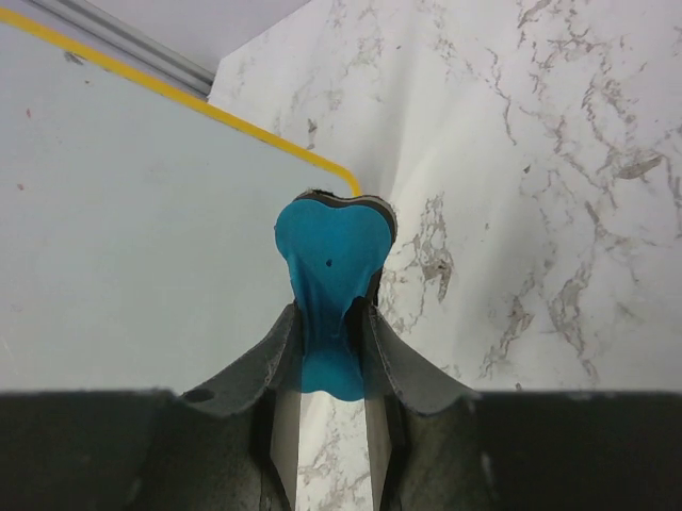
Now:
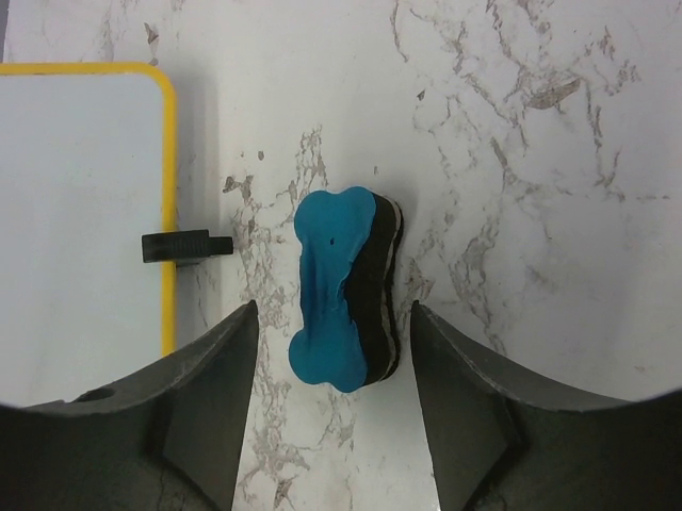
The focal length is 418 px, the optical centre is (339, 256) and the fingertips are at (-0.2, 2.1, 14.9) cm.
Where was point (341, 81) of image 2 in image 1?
[461, 159]
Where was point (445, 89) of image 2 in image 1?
[547, 165]
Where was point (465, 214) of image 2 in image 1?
[561, 261]
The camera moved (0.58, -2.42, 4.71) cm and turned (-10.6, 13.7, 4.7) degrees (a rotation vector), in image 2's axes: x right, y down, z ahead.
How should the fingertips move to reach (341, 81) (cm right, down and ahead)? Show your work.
Same point in image 1: (461, 159)
Lens distortion: small
With the camera's turn undone = (461, 159) rotated by (10.6, -13.7, -4.7) degrees = (350, 72)
Disparity in x = 350 - 341 = 9 px, too small to triangulate
Depth ~ 18.1 cm
Right of the camera = (x - centre x) * depth / focal length = (341 - 339) * 18.1 / 418 = 0.1 cm
Down from the camera = (y - centre y) * depth / focal length = (81 - 256) * 18.1 / 418 = -7.6 cm
Offset = (right, down, depth) - fingertips = (0.1, -7.6, 18.1) - (-0.2, 2.1, 14.9) = (0.3, -9.7, 3.2) cm
Between the fingers? no
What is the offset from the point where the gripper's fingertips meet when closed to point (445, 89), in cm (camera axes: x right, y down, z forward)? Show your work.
Same point in image 1: (547, 165)
Lens distortion: small, but the parallax is too slight for a reliable depth
Depth ~ 15.4 cm
Right of the camera = (x - centre x) * depth / focal length = (445 - 339) * 15.4 / 418 = 3.9 cm
Down from the camera = (y - centre y) * depth / focal length = (89 - 256) * 15.4 / 418 = -6.2 cm
Offset = (right, down, depth) - fingertips = (3.9, -6.2, 15.4) - (-0.2, 2.1, 14.9) = (4.1, -8.3, 0.5) cm
Between the fingers? no
